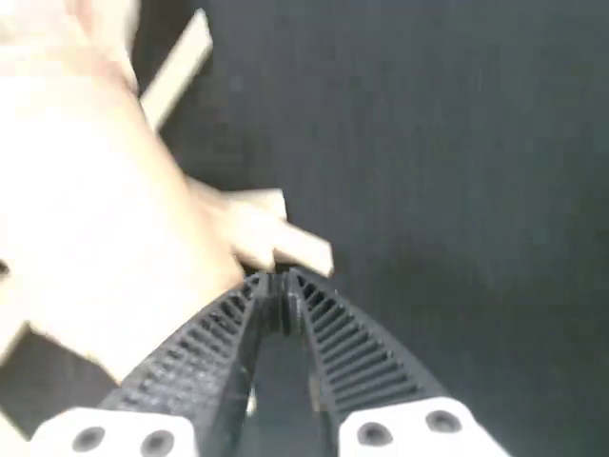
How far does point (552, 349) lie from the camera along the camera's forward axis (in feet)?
0.516

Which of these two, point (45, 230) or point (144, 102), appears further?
point (144, 102)

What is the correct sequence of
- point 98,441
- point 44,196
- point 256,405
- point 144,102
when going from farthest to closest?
point 144,102, point 256,405, point 44,196, point 98,441

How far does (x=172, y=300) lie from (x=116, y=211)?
32mm

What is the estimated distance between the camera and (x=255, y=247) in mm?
178

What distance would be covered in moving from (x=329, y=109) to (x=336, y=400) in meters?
0.148

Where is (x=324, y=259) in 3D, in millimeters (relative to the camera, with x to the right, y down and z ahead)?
(11, 16, 180)

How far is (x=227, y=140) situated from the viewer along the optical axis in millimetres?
206

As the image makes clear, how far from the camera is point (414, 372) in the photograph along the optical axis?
0.089 metres

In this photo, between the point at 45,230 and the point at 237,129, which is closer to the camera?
the point at 45,230

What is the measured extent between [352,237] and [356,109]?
0.062 m

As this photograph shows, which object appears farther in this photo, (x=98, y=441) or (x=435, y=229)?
(x=435, y=229)

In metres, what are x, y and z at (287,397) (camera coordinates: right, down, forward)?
(-0.004, 0.067, 0.165)

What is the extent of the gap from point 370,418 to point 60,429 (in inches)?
2.12

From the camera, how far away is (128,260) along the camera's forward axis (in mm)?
134

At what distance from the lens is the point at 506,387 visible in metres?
0.155

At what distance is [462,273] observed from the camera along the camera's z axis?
17.0 centimetres

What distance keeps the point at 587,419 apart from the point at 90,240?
176mm

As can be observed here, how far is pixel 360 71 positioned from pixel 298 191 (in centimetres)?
6.7

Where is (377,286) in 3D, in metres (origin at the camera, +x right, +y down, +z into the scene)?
(0.032, 0.026, 0.174)

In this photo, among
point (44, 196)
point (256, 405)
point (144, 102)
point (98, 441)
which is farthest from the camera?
point (144, 102)

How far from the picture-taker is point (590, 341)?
156 mm

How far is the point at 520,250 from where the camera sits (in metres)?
0.170
